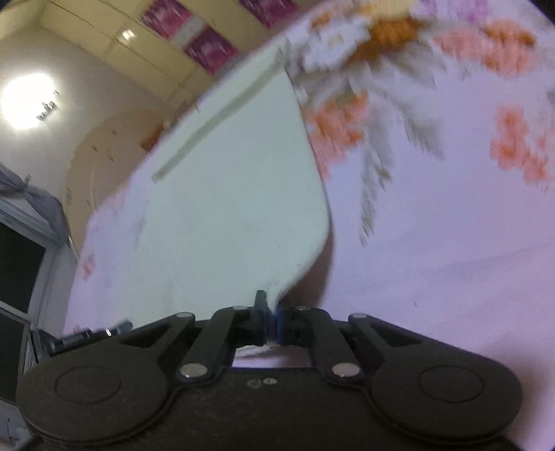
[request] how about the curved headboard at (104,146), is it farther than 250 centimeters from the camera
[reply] no
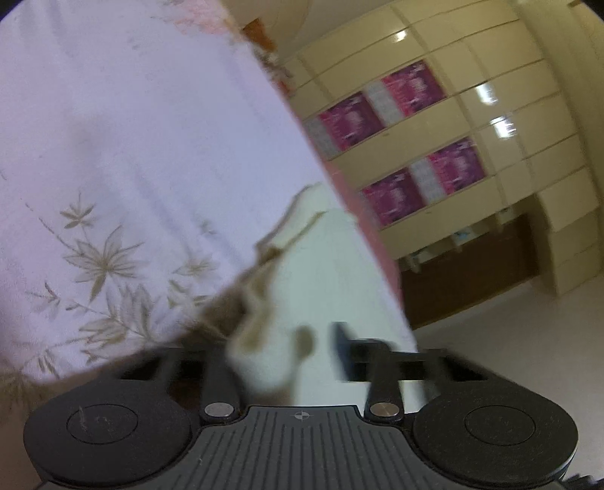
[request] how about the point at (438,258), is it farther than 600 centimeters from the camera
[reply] no
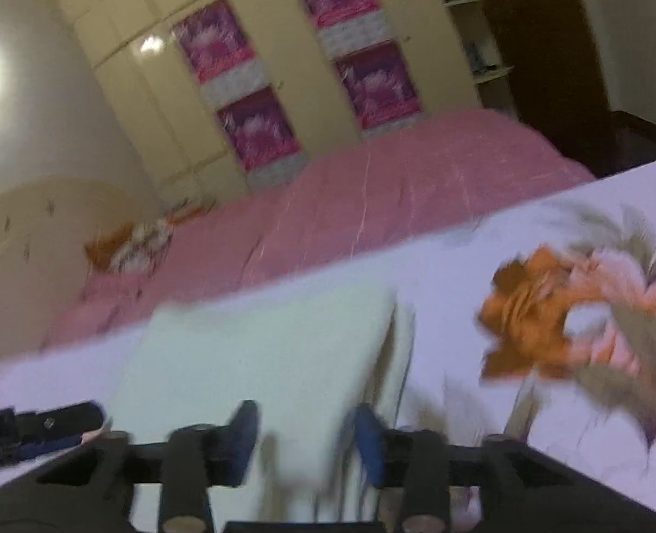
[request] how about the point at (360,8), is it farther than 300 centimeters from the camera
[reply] no
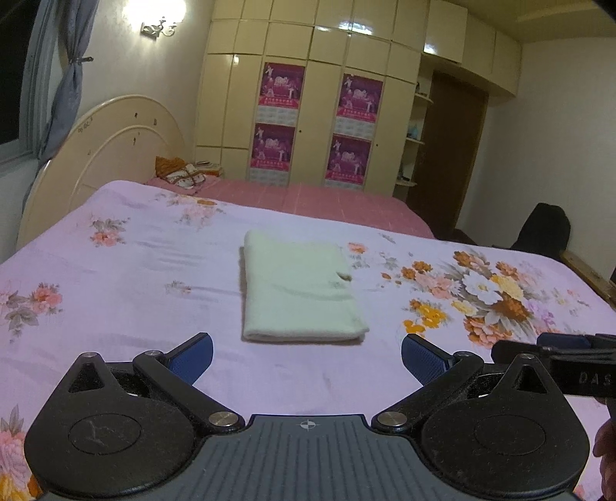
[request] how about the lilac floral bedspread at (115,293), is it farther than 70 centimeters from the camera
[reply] no
